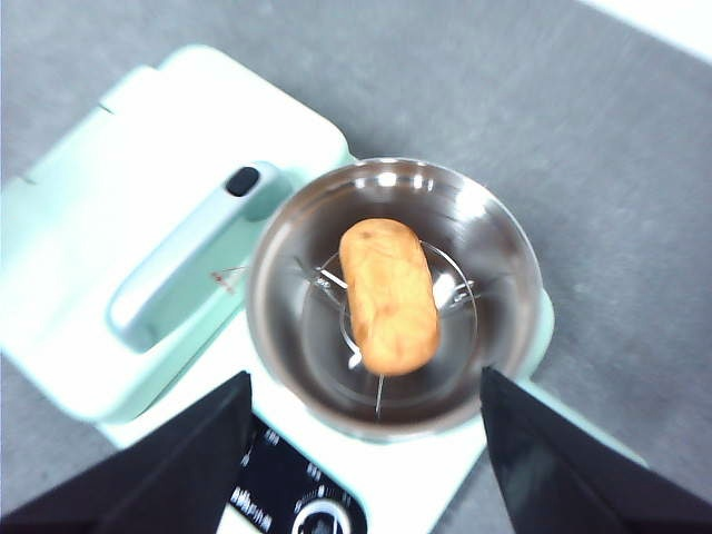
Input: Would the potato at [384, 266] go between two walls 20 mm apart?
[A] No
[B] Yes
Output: [A]
